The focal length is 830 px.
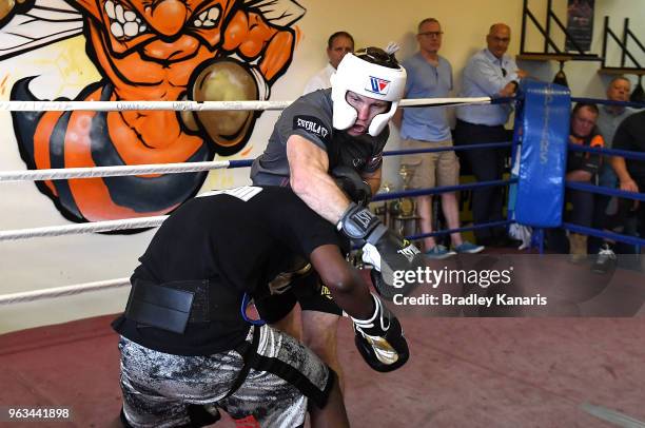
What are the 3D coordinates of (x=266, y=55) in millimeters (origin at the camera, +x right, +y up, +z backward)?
(-362, 1017, -5348)

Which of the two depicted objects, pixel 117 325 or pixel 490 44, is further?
pixel 490 44

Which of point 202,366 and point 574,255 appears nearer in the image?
point 202,366

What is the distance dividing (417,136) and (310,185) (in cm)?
390

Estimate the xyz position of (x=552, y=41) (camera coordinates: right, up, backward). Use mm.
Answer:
(2004, 1500, -7258)

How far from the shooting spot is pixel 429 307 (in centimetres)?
476

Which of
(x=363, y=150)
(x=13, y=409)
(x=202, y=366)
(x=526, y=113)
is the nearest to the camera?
(x=202, y=366)

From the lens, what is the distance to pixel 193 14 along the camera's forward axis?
497 centimetres

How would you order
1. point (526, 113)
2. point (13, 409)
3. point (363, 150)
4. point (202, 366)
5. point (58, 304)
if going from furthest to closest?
point (526, 113) → point (58, 304) → point (13, 409) → point (363, 150) → point (202, 366)

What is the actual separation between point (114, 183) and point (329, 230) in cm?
303

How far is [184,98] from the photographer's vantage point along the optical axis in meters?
4.99

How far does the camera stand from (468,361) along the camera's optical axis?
3924 mm

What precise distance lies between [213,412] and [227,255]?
0.56 meters

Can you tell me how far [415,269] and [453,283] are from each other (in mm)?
3231

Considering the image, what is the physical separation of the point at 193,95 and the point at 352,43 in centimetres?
116

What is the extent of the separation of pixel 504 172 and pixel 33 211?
12.3 feet

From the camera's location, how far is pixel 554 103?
5.72m

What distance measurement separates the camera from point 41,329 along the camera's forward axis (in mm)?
4422

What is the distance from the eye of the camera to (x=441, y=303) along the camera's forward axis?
4863mm

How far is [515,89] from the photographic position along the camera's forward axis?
20.0 ft

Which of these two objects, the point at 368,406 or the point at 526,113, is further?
the point at 526,113

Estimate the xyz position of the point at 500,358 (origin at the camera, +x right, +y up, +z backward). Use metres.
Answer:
(0.84, -0.69, -3.96)

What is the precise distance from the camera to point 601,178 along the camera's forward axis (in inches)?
240
